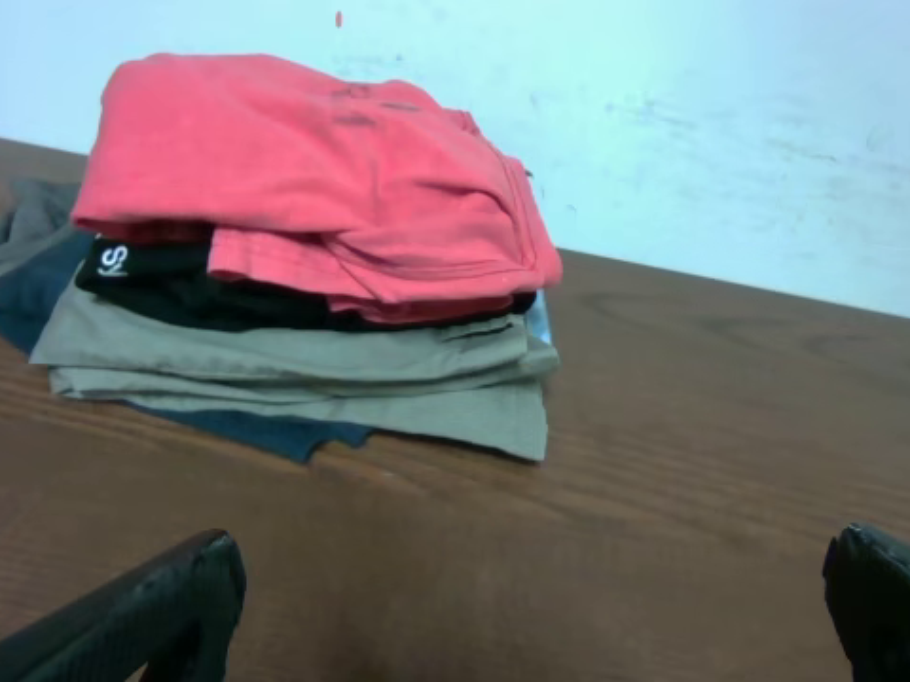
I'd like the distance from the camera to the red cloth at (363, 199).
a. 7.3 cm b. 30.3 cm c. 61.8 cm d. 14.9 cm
b. 30.3 cm
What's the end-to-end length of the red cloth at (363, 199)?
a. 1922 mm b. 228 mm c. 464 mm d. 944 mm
b. 228 mm
